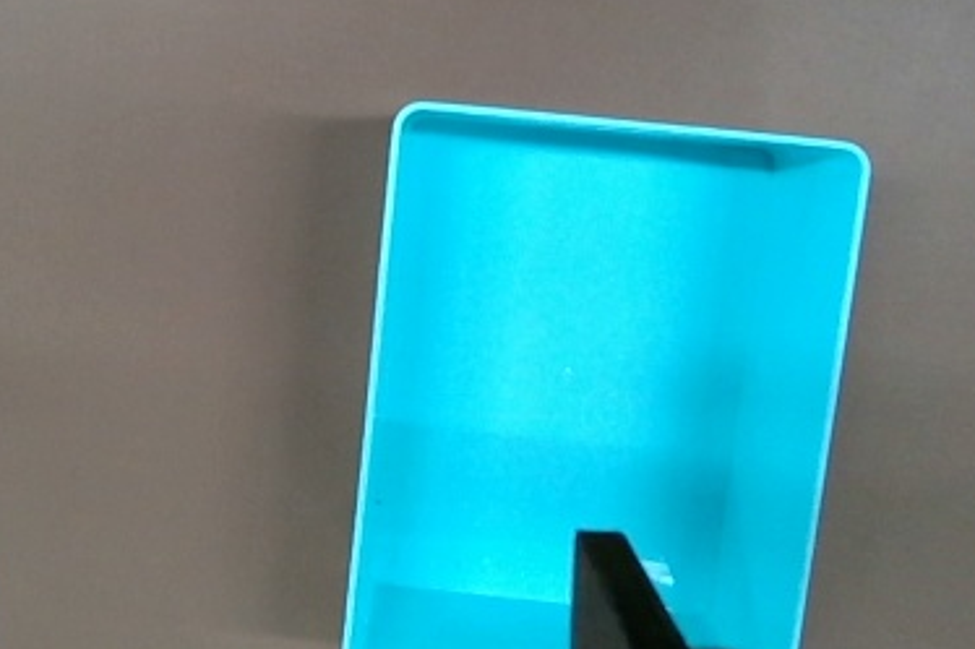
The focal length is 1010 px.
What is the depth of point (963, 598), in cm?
62.5
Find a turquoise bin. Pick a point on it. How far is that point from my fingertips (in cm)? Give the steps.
Where the fingertips would meet: at (286, 548), depth: about 16.4 cm
Turquoise bin: at (616, 295), depth: about 61.1 cm
Ahead = object depth - fingertip depth = 61.1 - 16.4 = 44.7 cm
Right of the fingertips: about 17.0 cm
Down from the fingertips: about 1.0 cm
Straight-line distance = sqrt(ahead^2 + right^2 + down^2) = sqrt(44.7^2 + 17.0^2 + 1.0^2) = 47.8 cm
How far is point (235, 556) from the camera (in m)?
0.64
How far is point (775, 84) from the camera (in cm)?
59.5
